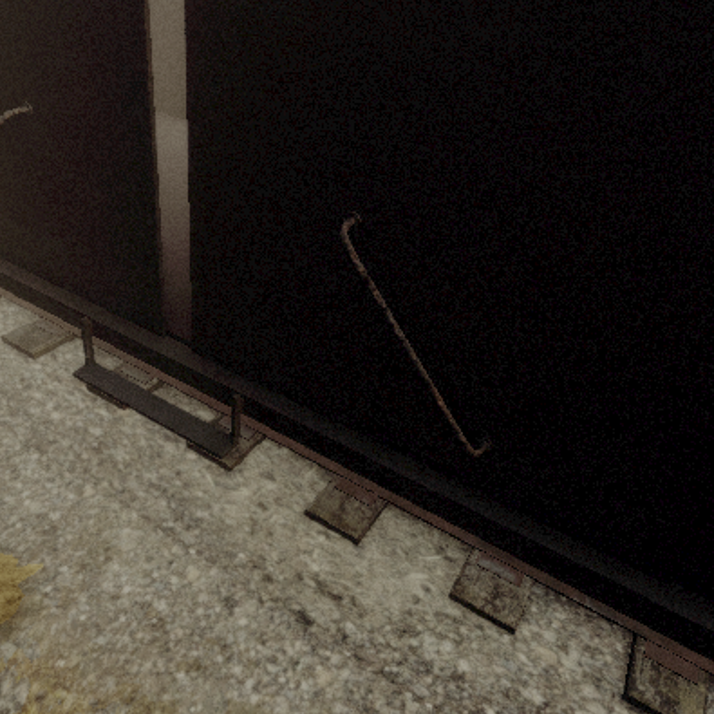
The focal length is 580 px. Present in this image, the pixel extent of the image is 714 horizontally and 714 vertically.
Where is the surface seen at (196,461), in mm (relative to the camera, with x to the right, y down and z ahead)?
(-1162, 752, 4089)

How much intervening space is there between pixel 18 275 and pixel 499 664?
3.61m

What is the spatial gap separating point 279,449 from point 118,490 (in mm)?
1161

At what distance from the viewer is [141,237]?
2.84 metres

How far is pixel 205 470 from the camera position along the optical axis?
13.2 feet

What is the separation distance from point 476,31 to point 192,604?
3.24 metres

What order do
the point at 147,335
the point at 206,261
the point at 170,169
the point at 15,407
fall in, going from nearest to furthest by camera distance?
1. the point at 206,261
2. the point at 147,335
3. the point at 15,407
4. the point at 170,169

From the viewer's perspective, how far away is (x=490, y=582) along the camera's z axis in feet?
11.8

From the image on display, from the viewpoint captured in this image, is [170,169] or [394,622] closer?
[394,622]

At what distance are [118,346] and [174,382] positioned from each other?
1477 millimetres

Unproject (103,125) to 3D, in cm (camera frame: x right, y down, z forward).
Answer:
(-118, -107, 262)

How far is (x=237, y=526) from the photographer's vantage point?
376 cm

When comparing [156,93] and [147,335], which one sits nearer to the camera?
[147,335]

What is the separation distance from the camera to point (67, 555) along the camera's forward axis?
3.50 m

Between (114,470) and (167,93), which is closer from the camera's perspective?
(114,470)

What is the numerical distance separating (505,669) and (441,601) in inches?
19.0

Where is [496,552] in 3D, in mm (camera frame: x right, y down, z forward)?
(883, 1256, 3774)

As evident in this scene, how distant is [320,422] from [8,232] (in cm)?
229

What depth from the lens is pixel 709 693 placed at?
3326 mm

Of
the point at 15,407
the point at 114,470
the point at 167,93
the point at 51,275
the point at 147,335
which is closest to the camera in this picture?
the point at 147,335

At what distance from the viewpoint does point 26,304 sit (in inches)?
204

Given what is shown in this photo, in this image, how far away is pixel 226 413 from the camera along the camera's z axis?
4.44m

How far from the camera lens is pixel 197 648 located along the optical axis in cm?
319
